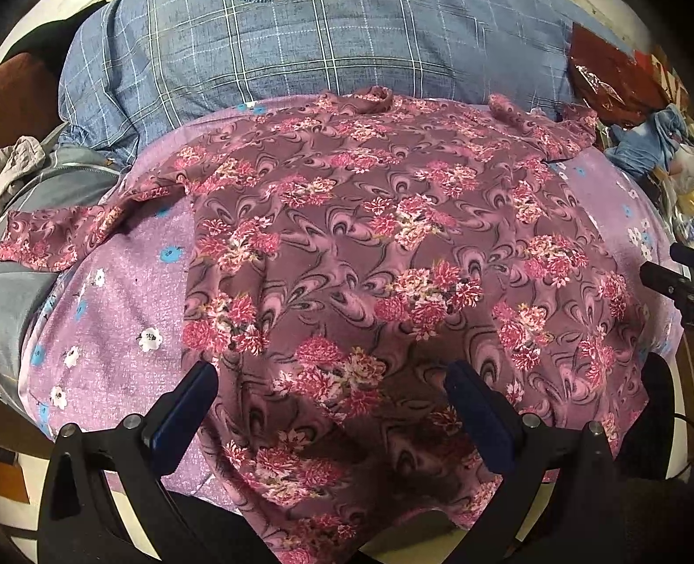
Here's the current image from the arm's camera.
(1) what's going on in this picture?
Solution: a maroon floral long-sleeved garment is spread out on a lilac flowered cloth, with black gripper parts in the foreground and other fabric and clutter around it.
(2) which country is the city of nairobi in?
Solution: kenya
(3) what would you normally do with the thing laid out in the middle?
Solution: it's clothing, so you'd wear it.
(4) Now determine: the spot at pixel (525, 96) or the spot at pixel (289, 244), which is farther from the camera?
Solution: spot at pixel (525, 96)
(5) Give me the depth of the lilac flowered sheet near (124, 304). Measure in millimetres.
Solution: 188
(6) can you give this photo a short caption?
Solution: a flowery top laid flat, ready for folding or handling.
